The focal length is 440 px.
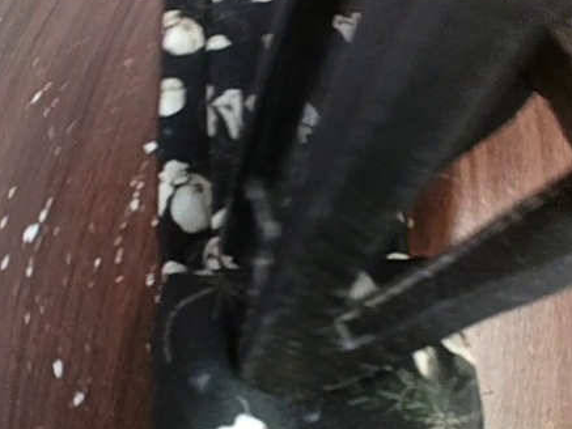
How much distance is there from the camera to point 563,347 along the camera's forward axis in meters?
0.11

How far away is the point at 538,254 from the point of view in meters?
0.06

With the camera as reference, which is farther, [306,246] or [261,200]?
[261,200]

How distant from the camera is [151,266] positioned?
0.12m

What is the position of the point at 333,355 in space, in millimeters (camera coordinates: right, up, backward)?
(7, -20, -61)

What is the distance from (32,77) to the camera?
135 millimetres

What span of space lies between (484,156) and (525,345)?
62mm

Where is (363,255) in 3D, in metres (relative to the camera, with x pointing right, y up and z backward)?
(0.009, -0.005, -0.049)

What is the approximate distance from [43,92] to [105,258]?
0.07 m

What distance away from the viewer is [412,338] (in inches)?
2.39

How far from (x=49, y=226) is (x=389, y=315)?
4.01 inches

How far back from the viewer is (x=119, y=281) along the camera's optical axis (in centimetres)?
11.3

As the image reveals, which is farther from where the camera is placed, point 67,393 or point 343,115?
point 67,393

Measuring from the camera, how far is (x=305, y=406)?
0.06 m

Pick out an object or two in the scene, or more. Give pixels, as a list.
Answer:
- tie (198, 94)

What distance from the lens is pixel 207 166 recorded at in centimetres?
11.7

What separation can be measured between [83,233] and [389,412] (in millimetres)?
95

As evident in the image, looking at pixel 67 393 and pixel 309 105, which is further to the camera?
pixel 67 393
